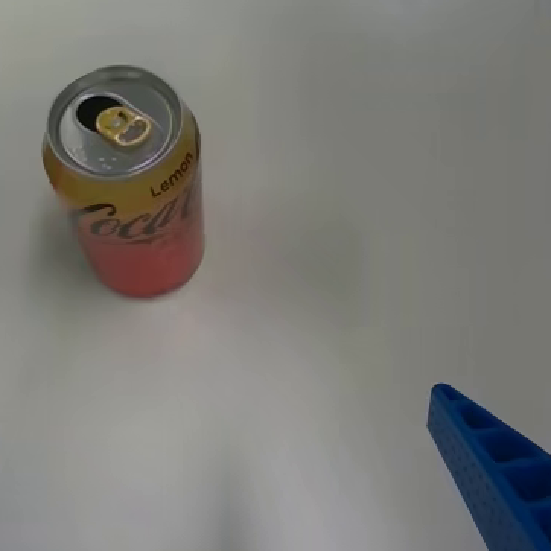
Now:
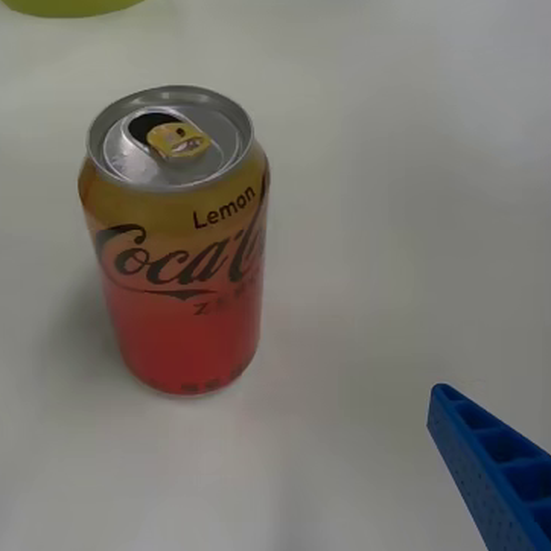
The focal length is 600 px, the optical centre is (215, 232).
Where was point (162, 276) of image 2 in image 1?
[131, 233]
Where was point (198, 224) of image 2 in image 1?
[155, 194]
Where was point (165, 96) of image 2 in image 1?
[102, 77]
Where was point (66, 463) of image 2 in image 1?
[74, 368]
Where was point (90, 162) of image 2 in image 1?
[52, 151]
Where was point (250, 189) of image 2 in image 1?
[188, 154]
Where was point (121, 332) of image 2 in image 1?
[96, 265]
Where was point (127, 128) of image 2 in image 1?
[76, 115]
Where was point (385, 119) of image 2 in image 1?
[279, 2]
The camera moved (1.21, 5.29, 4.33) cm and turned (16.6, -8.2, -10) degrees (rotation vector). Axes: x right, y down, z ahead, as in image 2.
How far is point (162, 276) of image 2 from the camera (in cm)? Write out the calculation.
Same point in image 1: (131, 233)
Lens distortion: small
Without the rotation = (131, 233) rotated by (-16.6, 8.2, 10) degrees = (201, 403)
Shift in y = 403 - 276 = 127 px
Pixels from centre = 403 - 232 = 171 px
Depth = (focal length · move down - pixels from centre · move ahead) / shift = (600 · 5.29 - 171 · 4.33) / 127 = (3174 - 740.43) / 127 = 2433.57 / 127 = 19.2 cm
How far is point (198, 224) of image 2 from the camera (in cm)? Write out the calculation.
Same point in image 1: (155, 194)
Lens distortion: small
Without the rotation = (155, 194) rotated by (-16.6, 8.2, 10) degrees = (233, 367)
Shift in y = 367 - 224 = 143 px
Pixels from centre = 367 - 232 = 135 px
Depth = (focal length · move down - pixels from centre · move ahead) / shift = (600 · 5.29 - 135 · 4.33) / 143 = (3174 - 584.55) / 143 = 2589.45 / 143 = 18.1 cm
